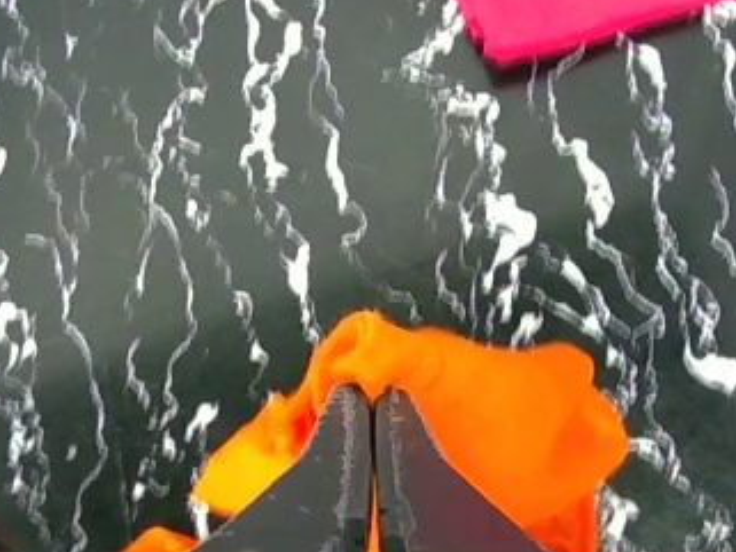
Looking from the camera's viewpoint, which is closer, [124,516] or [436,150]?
[124,516]

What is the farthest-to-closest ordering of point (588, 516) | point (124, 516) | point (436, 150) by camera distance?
point (436, 150), point (124, 516), point (588, 516)

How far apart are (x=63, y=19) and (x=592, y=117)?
1.208 ft

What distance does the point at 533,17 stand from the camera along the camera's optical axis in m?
0.54

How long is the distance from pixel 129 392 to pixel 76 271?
89mm

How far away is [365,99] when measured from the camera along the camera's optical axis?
1.838 ft

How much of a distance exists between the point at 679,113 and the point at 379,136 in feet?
0.58

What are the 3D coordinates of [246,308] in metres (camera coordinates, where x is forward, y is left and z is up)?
(0.529, 0.071, -0.019)

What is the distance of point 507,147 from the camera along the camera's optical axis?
530 millimetres

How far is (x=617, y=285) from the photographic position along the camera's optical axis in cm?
49.0

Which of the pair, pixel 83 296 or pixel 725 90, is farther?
pixel 83 296

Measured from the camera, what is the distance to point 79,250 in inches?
22.23

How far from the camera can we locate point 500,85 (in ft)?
1.79

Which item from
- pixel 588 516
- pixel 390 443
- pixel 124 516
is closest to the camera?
pixel 390 443

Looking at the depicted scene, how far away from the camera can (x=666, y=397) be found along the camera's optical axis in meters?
0.47

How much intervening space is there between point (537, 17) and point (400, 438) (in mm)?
463

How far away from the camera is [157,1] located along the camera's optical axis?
0.62 metres

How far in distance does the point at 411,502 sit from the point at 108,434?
45.7 cm

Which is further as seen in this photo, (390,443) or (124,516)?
(124,516)

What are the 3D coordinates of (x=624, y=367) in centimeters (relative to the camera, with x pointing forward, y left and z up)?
(47.5, -13.7, -4.9)

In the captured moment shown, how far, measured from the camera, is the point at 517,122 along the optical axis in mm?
535

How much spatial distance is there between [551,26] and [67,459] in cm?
38.1

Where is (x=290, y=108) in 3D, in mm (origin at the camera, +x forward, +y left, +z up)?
(569, 49, 105)
